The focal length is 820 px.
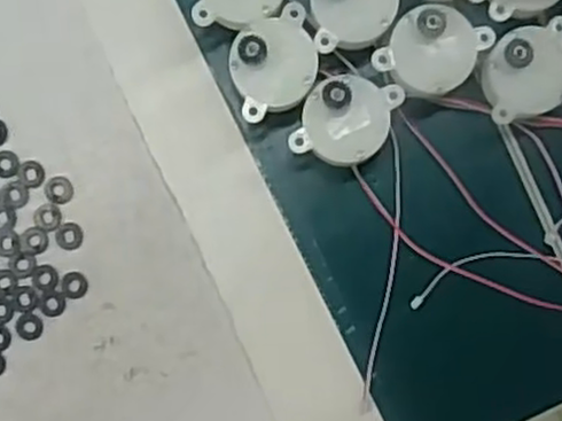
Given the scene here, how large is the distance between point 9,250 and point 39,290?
19mm

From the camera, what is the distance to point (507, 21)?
1.009 feet

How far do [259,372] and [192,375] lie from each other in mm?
27

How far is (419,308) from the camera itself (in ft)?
1.06

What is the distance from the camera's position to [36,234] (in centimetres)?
32.5

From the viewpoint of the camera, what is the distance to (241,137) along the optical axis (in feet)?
1.07

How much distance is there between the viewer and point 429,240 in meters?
0.32

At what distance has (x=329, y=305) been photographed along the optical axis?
32.7 cm

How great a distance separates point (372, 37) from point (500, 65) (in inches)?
1.91

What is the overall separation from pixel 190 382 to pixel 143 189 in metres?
0.08

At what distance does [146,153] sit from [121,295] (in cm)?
5.7

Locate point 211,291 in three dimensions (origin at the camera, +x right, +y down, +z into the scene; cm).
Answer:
(-2.7, 3.2, 32.4)

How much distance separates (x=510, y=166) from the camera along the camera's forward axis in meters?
0.33

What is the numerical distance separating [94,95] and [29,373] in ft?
0.37

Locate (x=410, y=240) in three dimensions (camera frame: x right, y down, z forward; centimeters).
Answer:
(5.1, 1.2, 32.5)

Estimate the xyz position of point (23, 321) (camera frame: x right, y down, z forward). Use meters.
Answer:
(-0.101, 0.044, 0.324)

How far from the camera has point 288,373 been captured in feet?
1.06

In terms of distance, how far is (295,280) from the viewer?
32.5cm
